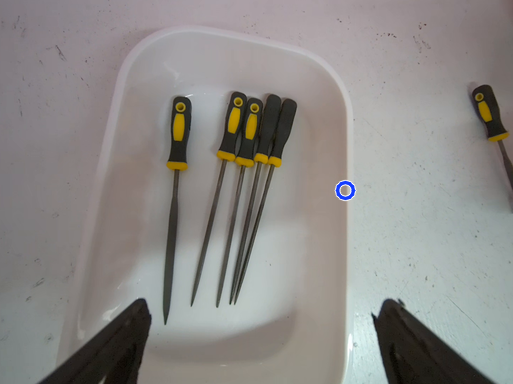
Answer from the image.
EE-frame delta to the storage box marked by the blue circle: Right: 61 mm, up: 3 mm and forward: 90 mm
